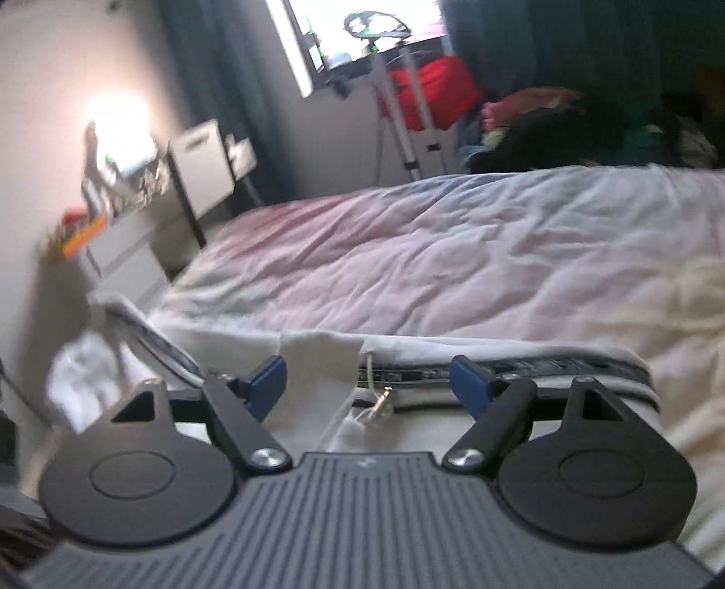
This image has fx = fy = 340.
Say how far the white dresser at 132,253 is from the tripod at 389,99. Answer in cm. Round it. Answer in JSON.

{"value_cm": 113}

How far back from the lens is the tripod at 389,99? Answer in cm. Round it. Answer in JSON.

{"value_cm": 95}

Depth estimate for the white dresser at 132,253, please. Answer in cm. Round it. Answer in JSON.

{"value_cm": 110}

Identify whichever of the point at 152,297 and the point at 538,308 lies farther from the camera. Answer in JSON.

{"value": "point at 152,297"}

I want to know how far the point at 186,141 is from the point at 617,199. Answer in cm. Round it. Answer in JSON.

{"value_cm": 149}

